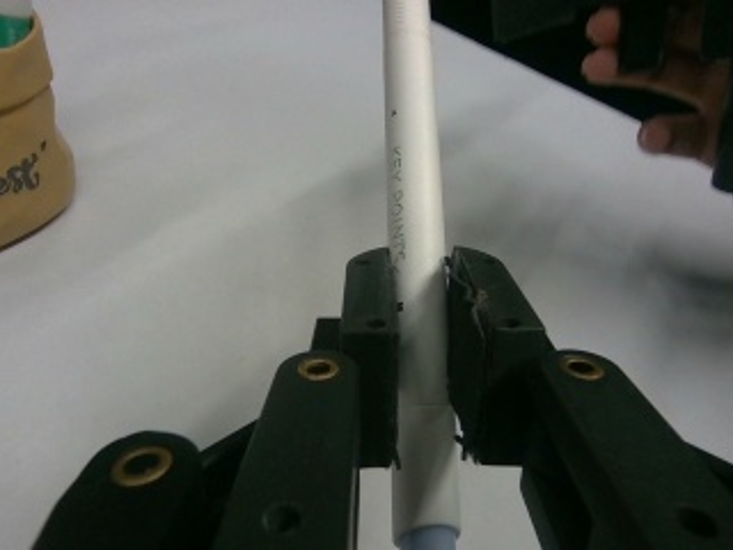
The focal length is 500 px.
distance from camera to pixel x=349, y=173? 29.4 cm.
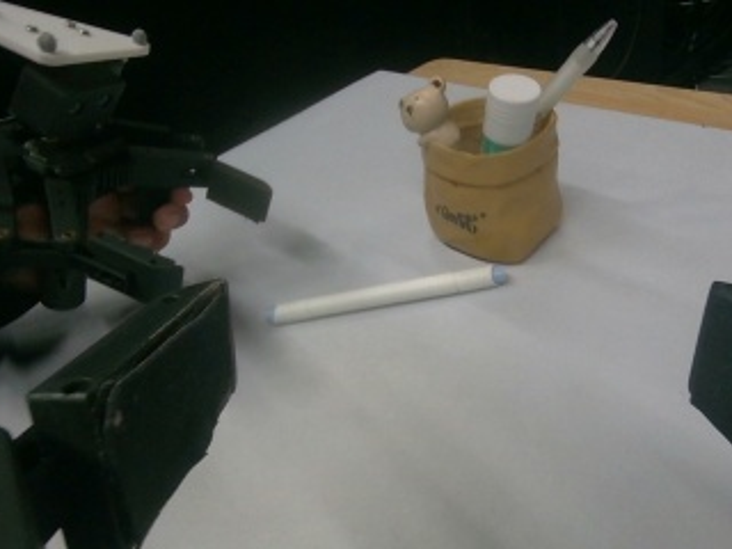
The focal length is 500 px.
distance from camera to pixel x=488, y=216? 27.4 cm.
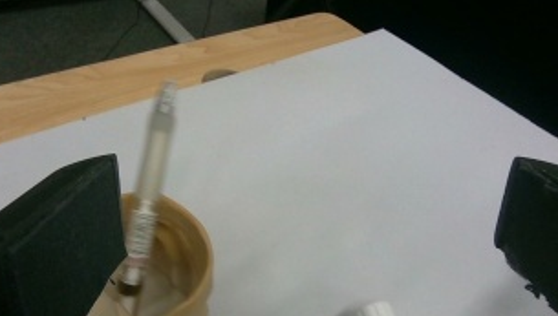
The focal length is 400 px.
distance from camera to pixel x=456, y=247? 29.9 cm.
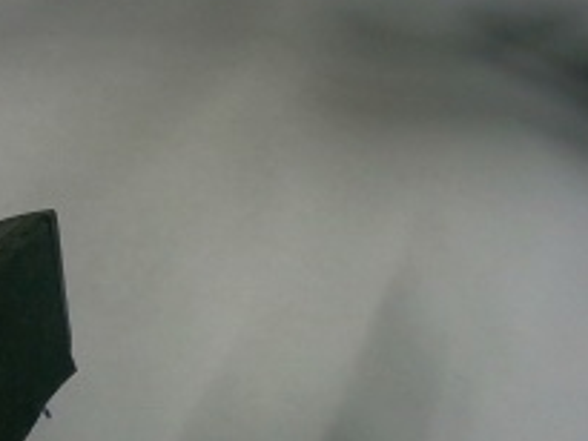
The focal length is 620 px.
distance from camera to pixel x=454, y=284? 17.7 cm.
